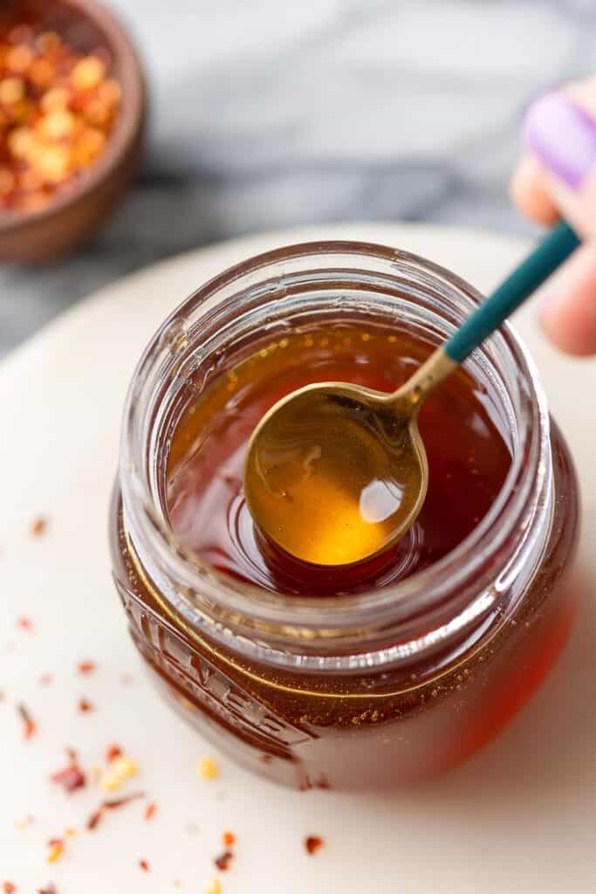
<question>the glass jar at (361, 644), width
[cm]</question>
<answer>It measures about 7.5 cm.</answer>
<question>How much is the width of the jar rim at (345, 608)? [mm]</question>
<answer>About 66 mm across.</answer>
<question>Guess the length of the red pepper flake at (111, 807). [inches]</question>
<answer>I'd put the red pepper flake at (111, 807) at 0.5 in.</answer>
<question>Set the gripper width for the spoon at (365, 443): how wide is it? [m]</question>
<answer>Probably around 0.027 m.</answer>
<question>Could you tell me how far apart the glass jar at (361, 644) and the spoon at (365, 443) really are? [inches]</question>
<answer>roughly 1.5 in</answer>
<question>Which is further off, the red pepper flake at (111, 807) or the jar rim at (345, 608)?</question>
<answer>the red pepper flake</answer>
